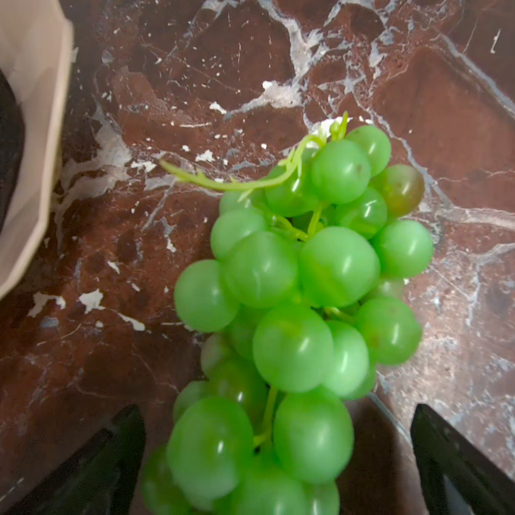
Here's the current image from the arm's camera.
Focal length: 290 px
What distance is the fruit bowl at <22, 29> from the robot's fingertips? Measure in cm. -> 18.1 centimeters.
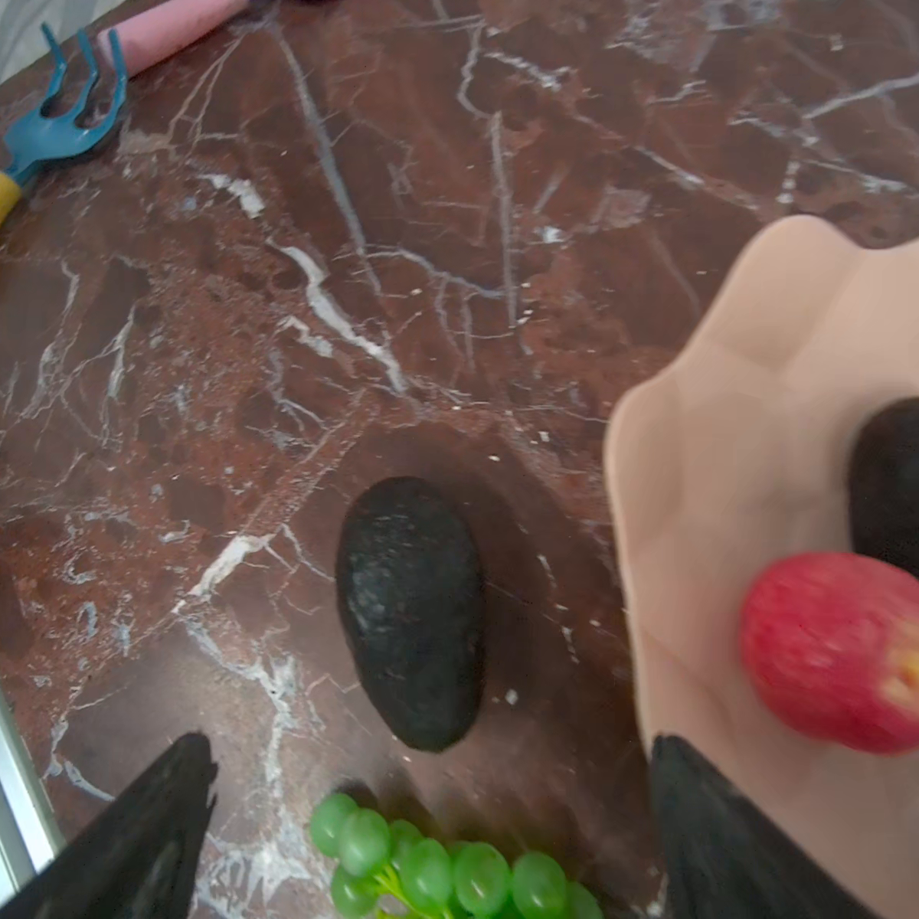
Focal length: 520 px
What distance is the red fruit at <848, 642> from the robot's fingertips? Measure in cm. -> 13.8 centimeters.
